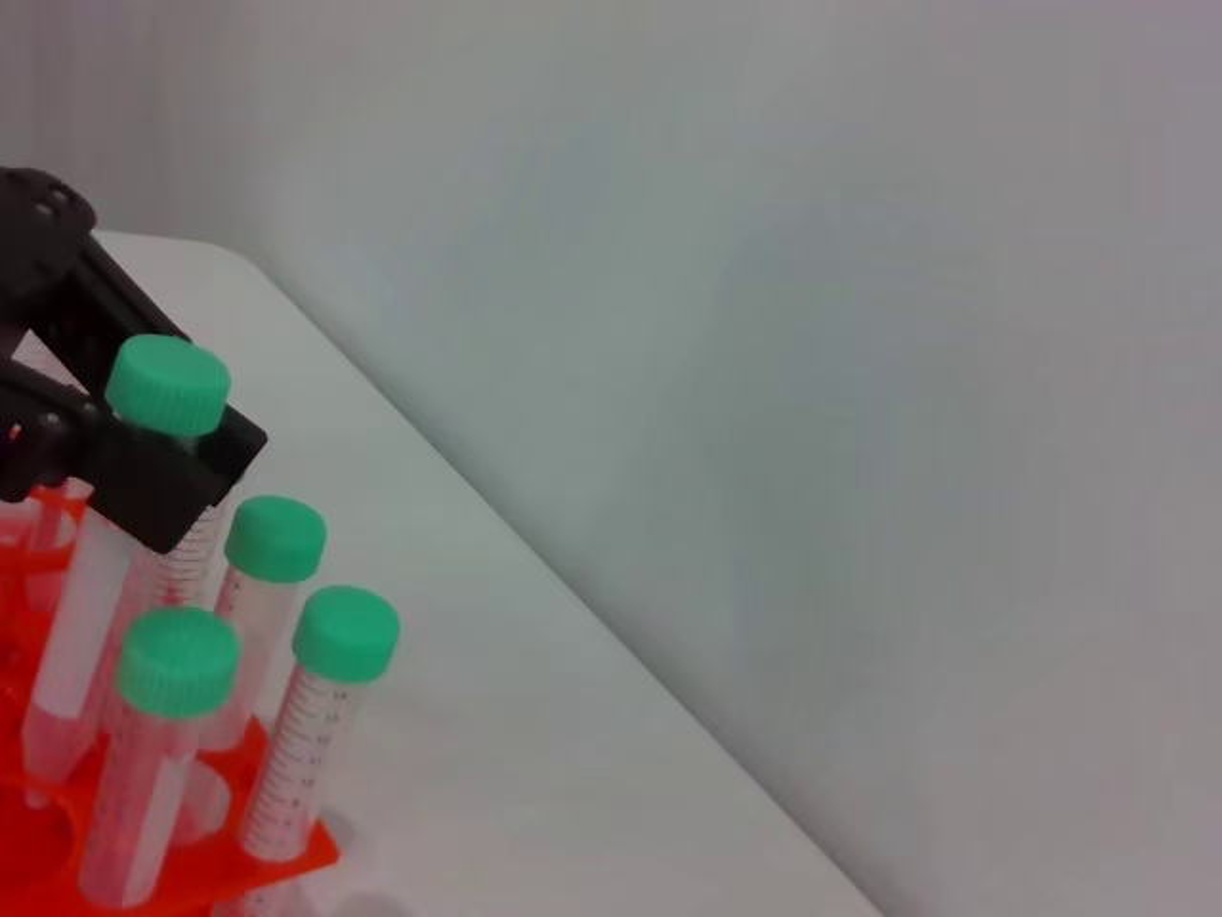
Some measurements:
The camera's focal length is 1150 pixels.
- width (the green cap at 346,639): 0.9in
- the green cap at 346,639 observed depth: 10.1in
